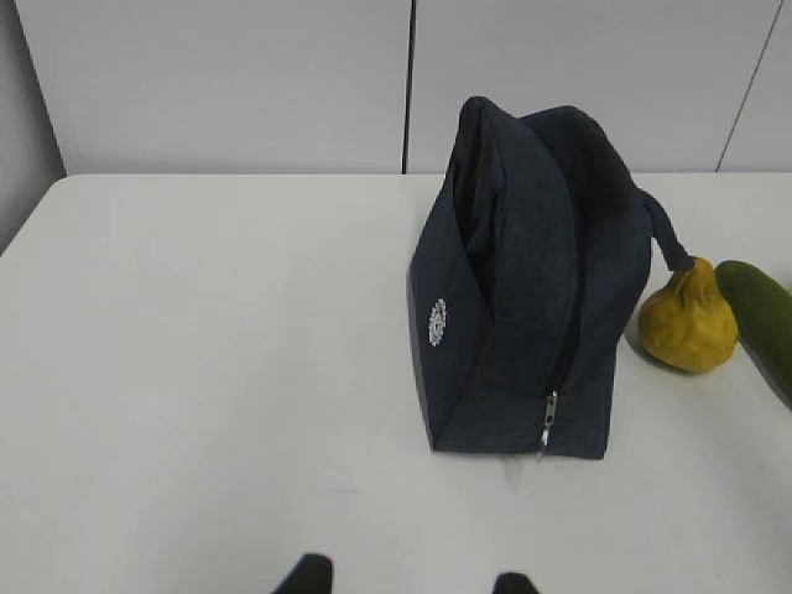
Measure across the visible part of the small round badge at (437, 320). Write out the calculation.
Real size: about 2.8 cm
Endpoints: (437, 301), (437, 345)
Size in the image = 345 - 301 = 44 px
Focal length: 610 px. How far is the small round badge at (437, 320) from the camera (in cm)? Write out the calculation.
Depth = focal length * real size / size in the image = 610 * 2.8 / 44 = 38.8 cm
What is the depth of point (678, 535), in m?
0.350
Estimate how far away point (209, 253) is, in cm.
49.1
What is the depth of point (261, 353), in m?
0.424
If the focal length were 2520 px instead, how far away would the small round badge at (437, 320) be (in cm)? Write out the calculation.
Depth = focal length * real size / size in the image = 2520 * 2.8 / 44 = 160.4 cm
